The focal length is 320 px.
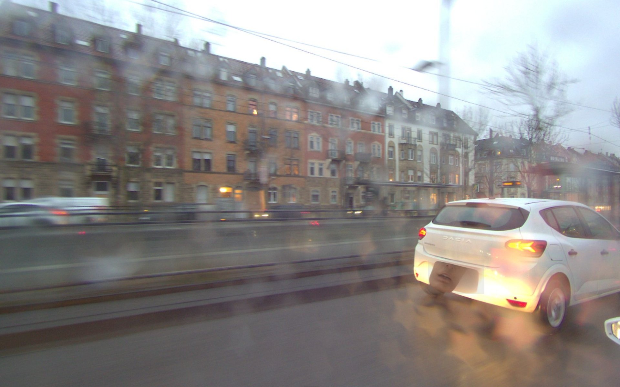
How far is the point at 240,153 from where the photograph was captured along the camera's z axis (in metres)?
38.2

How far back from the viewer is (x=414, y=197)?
25.2m

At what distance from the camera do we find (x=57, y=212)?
13.9 meters

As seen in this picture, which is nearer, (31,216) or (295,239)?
(295,239)

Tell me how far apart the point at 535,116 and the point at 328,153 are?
3454 centimetres

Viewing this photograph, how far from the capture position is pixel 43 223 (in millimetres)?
12925

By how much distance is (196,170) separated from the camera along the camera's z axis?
3541cm

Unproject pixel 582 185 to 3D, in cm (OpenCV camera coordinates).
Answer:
(1005, -38, 1183)

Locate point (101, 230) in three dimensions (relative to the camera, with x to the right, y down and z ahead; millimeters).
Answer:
(-7610, 1204, 11499)

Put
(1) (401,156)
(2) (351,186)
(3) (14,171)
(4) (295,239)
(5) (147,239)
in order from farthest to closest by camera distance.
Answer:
(1) (401,156), (2) (351,186), (3) (14,171), (4) (295,239), (5) (147,239)

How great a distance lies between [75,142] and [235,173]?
15.5 m

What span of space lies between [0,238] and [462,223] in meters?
13.3

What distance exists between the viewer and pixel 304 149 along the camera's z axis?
43.1 m

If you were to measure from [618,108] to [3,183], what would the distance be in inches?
1788

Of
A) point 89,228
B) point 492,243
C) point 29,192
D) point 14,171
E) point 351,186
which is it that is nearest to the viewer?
point 492,243

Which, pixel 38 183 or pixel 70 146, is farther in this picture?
pixel 70 146

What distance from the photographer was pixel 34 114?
2809 cm

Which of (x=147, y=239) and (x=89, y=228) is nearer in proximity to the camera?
(x=147, y=239)

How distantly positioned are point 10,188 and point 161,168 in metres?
14.3

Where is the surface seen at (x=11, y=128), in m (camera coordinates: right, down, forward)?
(-25.83, -5.59, 27.32)

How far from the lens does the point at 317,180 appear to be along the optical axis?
44242mm

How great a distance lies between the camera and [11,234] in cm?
1028

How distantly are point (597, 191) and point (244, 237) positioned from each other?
1443cm
